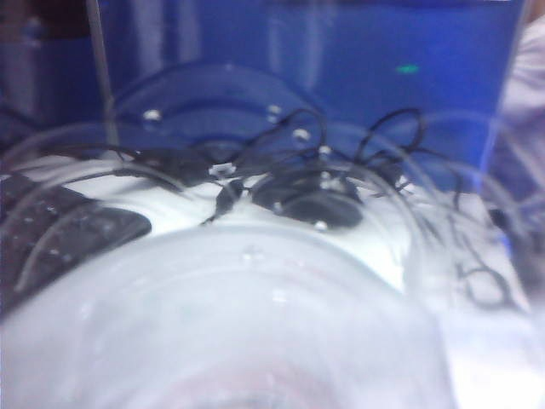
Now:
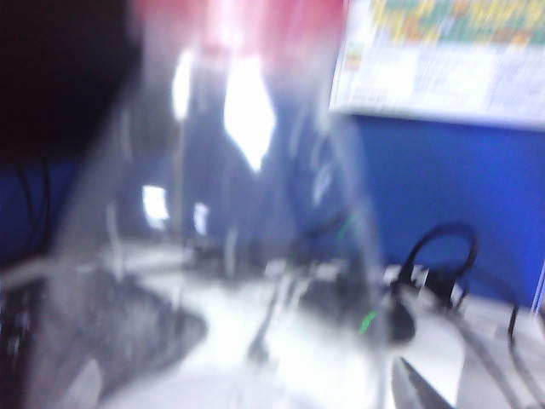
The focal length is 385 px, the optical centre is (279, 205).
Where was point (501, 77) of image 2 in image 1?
out of view
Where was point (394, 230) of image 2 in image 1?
[341, 123]
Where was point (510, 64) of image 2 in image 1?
out of view
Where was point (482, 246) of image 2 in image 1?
[428, 131]
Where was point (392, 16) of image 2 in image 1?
out of view
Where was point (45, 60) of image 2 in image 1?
out of view
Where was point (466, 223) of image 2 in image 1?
[412, 108]
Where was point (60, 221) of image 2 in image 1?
out of view
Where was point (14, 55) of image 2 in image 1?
out of view
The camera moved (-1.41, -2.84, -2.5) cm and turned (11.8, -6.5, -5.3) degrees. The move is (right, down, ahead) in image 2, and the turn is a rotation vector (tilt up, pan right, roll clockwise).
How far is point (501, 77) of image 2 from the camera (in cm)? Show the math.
Same point in image 1: out of view, so can't triangulate
Depth ~ 48.1 cm
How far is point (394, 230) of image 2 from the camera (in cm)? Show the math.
Same point in image 1: (341, 123)
Lens distortion: small
Corrected for the turn = (341, 123) rotated by (-11.8, 6.5, 5.3) degrees = (389, 211)
Shift in y = 211 - 230 = -19 px
Pixels from centre = 211 - 205 = 6 px
Depth = (focal length * move down - pixels from centre * move ahead) / shift = (385 * (-2.84) - 6 * (-2.5)) / (-19) = (-1093.4 - (-15)) / (-19) = -1078.4 / (-19) = 56.8 cm
